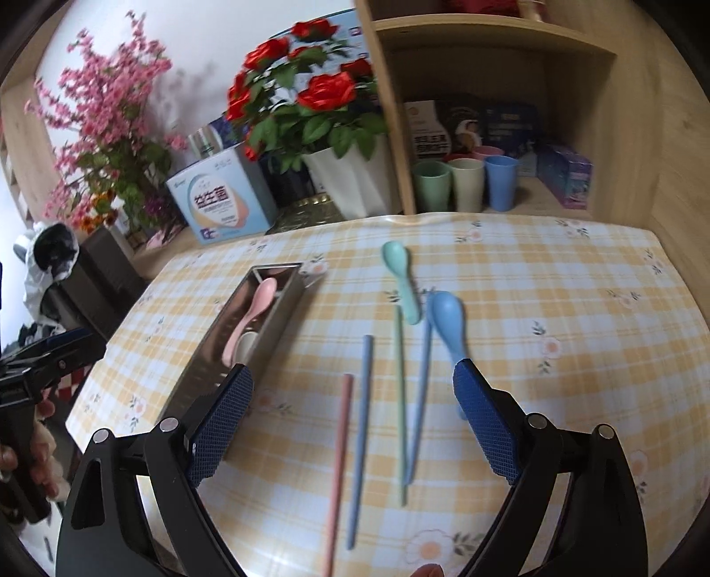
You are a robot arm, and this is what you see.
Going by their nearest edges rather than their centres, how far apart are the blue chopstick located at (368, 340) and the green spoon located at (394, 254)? 4.7 centimetres
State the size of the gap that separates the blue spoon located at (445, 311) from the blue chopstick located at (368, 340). 6.7 centimetres
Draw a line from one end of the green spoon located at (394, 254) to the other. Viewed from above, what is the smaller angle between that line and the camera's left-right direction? 90°
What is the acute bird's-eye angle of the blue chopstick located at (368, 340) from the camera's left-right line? 79°
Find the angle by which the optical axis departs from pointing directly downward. 50°
